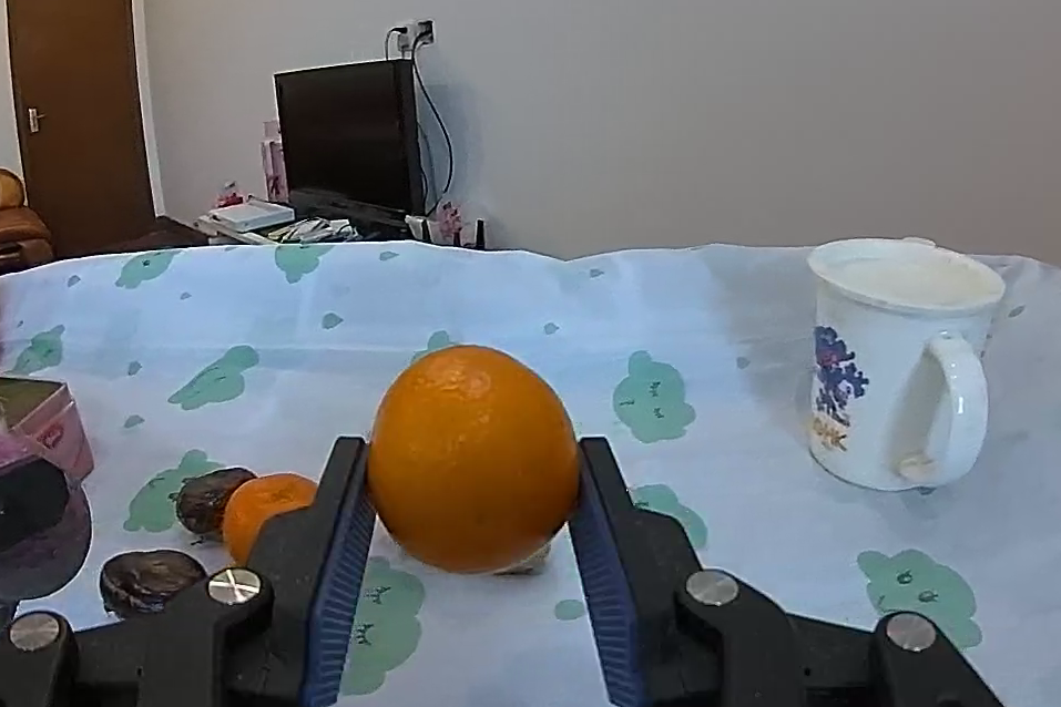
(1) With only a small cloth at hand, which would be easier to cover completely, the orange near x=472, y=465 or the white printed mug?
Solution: the orange
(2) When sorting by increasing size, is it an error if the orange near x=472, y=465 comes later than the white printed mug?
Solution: yes
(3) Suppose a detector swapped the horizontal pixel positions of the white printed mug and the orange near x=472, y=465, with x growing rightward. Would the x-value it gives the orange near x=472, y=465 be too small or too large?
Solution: too large
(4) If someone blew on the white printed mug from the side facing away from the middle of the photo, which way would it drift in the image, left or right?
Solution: left
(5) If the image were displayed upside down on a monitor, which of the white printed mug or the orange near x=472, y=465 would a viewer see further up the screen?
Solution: the orange
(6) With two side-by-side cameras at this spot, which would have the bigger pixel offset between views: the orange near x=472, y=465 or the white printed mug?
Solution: the orange
